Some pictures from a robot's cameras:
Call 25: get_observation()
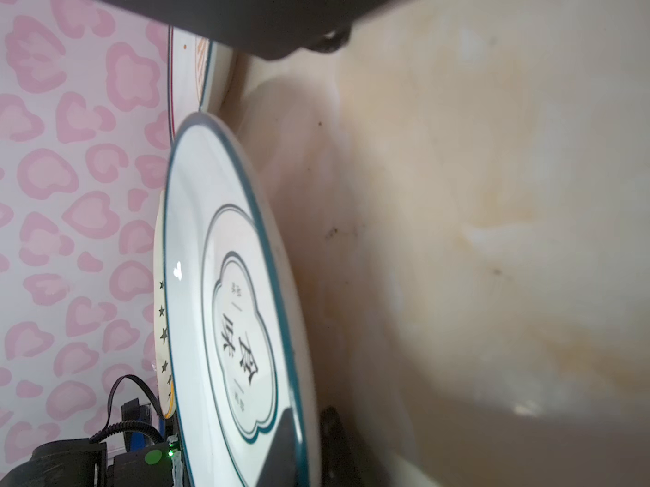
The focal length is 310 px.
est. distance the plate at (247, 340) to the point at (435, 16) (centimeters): 12.2
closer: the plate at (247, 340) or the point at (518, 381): point at (518, 381)
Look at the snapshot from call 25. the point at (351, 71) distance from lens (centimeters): 8.7
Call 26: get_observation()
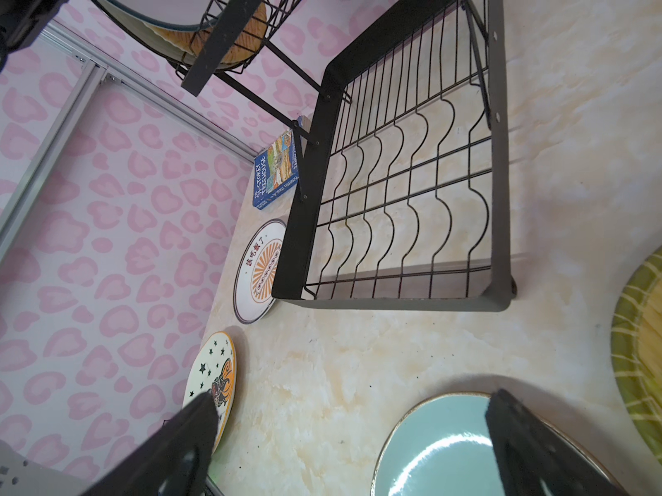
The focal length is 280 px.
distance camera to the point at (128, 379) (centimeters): 69.0
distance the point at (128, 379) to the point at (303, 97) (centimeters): 75.2
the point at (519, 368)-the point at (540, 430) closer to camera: point at (540, 430)
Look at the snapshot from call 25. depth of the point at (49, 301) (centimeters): 48.1
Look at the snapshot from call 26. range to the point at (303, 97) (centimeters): 67.3
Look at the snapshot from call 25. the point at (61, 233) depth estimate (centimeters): 47.0
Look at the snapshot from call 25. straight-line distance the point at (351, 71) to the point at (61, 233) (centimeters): 57.5
